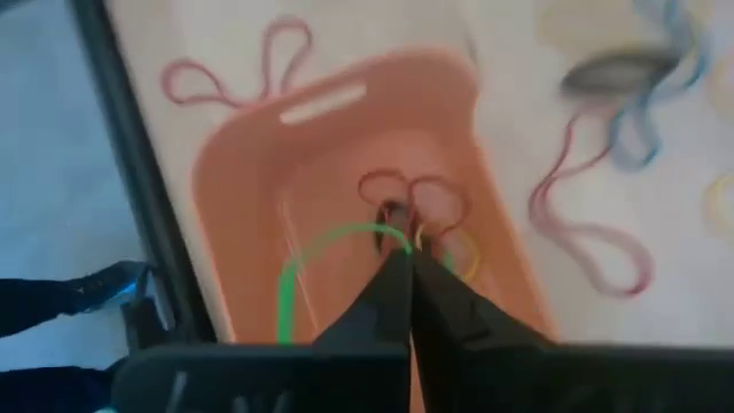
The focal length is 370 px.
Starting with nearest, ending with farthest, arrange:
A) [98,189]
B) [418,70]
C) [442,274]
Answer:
[442,274] < [418,70] < [98,189]

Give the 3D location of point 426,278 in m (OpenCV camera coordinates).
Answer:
(0.014, 0.017, 0.085)

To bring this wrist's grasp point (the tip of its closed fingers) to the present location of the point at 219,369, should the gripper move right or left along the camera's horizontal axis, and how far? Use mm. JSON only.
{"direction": "left", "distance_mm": 24}

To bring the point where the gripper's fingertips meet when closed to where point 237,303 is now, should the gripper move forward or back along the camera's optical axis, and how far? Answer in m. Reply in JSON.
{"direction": "forward", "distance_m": 0.066}

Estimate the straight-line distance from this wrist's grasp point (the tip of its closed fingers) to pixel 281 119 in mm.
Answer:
114

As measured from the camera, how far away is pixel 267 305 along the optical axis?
0.664ft

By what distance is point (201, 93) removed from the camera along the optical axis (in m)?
0.265

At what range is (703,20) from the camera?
0.762 ft

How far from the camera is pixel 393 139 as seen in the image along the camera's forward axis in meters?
0.241

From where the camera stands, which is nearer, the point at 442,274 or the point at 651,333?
the point at 442,274

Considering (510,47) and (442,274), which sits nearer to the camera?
(442,274)

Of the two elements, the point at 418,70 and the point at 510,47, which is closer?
the point at 418,70

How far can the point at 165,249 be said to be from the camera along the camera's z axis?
253 millimetres

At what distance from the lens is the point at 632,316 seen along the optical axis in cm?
22.0

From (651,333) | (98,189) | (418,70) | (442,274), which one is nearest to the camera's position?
(442,274)

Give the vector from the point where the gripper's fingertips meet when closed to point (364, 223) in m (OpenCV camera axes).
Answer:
(-0.012, -0.007, 0.130)

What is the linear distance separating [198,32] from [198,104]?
0.179 feet

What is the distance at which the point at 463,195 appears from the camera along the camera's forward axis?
23.4cm

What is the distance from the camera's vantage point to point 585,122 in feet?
0.767

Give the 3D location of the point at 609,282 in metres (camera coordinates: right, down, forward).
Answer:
(0.148, 0.047, 0.224)

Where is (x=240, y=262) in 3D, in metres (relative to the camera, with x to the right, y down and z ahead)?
(-0.064, 0.029, 0.190)

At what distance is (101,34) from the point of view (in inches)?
10.71

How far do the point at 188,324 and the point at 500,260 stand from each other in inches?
7.95

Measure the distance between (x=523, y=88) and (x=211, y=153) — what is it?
193mm

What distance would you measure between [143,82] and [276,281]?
18.1 centimetres

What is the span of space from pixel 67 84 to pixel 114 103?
0.715m

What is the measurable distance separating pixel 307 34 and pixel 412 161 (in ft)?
0.382
